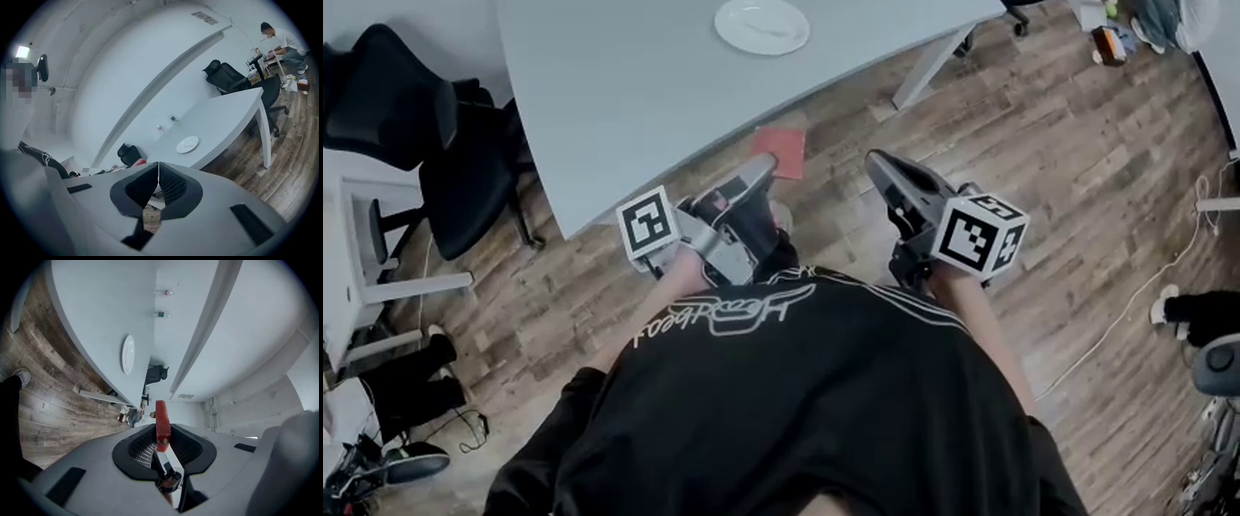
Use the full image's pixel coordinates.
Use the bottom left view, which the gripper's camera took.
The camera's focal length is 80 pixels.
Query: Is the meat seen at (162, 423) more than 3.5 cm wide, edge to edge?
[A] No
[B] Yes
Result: [A] No
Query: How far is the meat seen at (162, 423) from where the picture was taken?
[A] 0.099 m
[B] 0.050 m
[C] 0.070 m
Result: [A] 0.099 m
